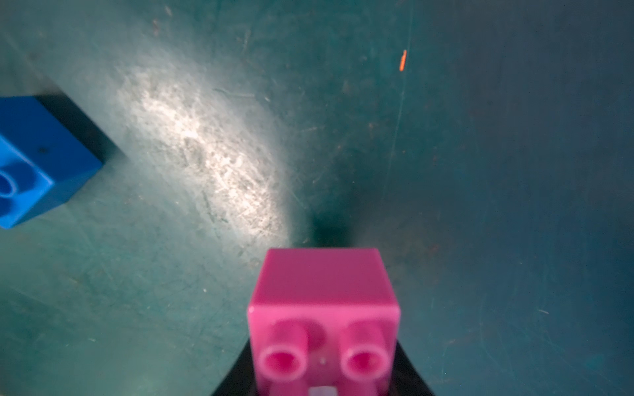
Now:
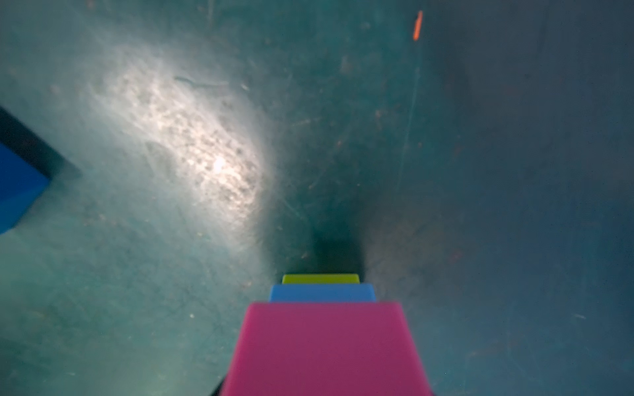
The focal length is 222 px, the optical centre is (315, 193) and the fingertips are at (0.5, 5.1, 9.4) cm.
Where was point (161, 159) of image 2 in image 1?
[195, 152]
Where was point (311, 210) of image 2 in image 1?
[313, 201]
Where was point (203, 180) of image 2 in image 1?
[227, 171]
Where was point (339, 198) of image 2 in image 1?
[337, 193]
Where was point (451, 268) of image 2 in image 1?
[430, 260]
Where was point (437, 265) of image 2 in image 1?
[417, 256]
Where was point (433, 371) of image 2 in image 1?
[415, 356]
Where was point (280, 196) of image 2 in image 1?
[288, 188]
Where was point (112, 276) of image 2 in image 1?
[141, 249]
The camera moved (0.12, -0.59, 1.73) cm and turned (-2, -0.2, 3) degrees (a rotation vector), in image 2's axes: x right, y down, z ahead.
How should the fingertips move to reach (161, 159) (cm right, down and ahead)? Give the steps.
In image 1: (195, 152)
Lens distortion: small
With the camera's turn undone = (195, 152) rotated by (2, 0.2, -3) degrees = (193, 150)
Shift in x = 193 - 161 = 32 px
Pixels from centre = 193 - 315 = -122 px
Depth = (focal length × move right - pixels from centre × move ahead) / shift = (222 × 0.12 - (-122) × 1.73) / 32 = (26.64 - (-211.06)) / 32 = 237.7 / 32 = 7.4 cm
Right of the camera = (x - centre x) × depth / focal length = (161 - 315) × 7.4 / 222 = -5.1 cm
Down from the camera = (y - centre y) × depth / focal length = (159 - 193) × 7.4 / 222 = -1.1 cm
Offset = (right, down, depth) - fingertips = (-5.1, -1.1, 7.4) - (0.5, 5.1, 9.4) = (-5.6, -6.2, -2.0) cm
Would closing now pinch that exact spot? no
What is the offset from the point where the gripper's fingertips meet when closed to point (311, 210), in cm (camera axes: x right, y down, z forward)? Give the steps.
In image 1: (313, 201)
Lens distortion: small
With the camera's turn undone = (313, 201) rotated by (2, 0.2, -3) degrees = (314, 193)
Shift in y = 193 - 210 = -17 px
Pixels from centre = 193 - 193 = 0 px
Depth = (focal length × move down - pixels from centre × move ahead) / shift = (222 × (-0.59) - 0 × 1.73) / (-17) = (-130.98 - 0) / (-17) = -130.98 / (-17) = 7.7 cm
Right of the camera = (x - centre x) × depth / focal length = (311 - 315) × 7.7 / 222 = -0.1 cm
Down from the camera = (y - centre y) × depth / focal length = (210 - 193) × 7.7 / 222 = 0.6 cm
Offset = (right, down, depth) - fingertips = (-0.1, 0.6, 7.7) - (0.5, 5.1, 9.4) = (-0.6, -4.5, -1.7) cm
Would closing now pinch that exact spot? no
